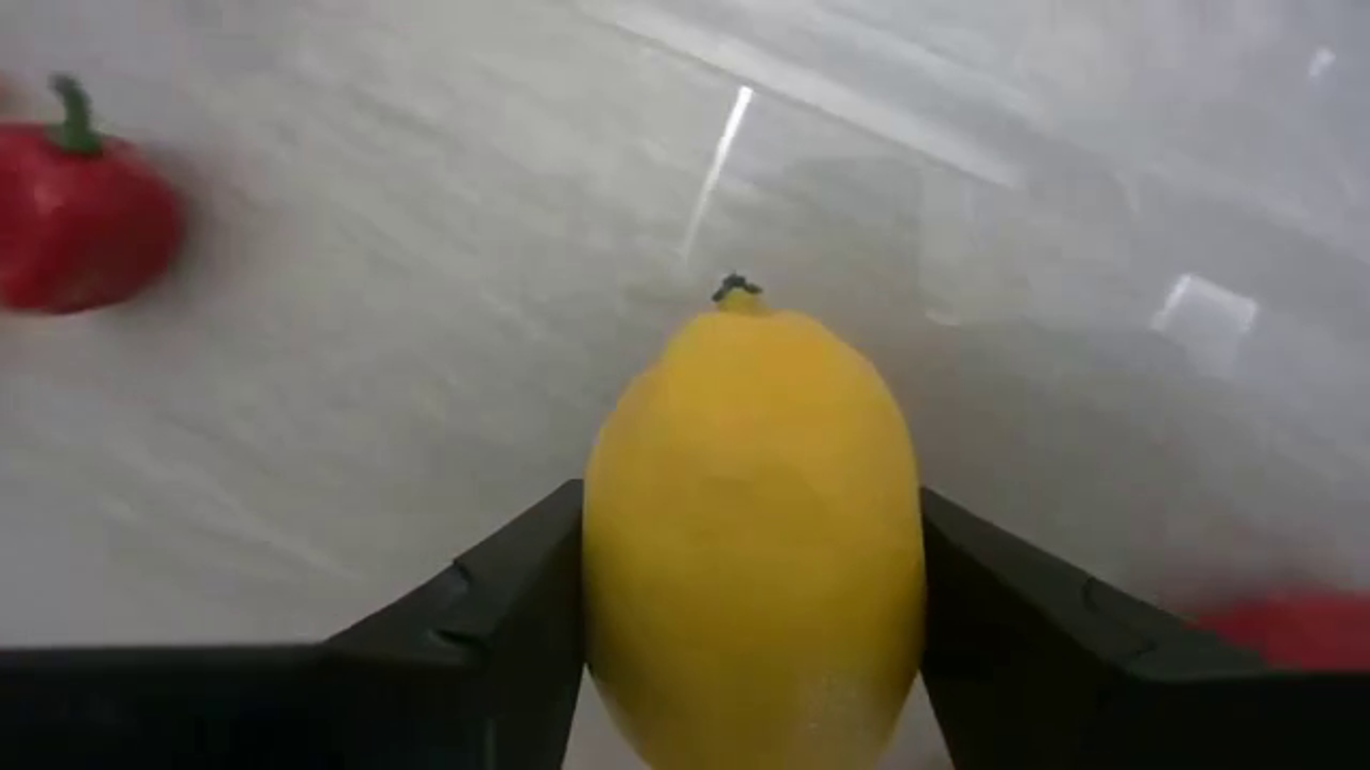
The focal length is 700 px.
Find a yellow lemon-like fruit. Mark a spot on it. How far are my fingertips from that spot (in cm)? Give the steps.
Where the fingertips would meet: at (753, 507), depth: about 10.9 cm
Yellow lemon-like fruit: at (754, 533), depth: about 7.8 cm
Forward = object depth - fingertip depth = 7.8 - 10.9 = -3.1 cm
Right of the fingertips: about -0.3 cm
Down from the fingertips: about -0.2 cm
Straight-line distance = sqrt(forward^2 + right^2 + down^2) = sqrt((-3.1)^2 + (-0.3)^2 + (-0.2)^2) = 3.1 cm
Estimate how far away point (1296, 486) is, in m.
0.113
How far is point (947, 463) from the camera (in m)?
0.121
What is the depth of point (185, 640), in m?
0.160
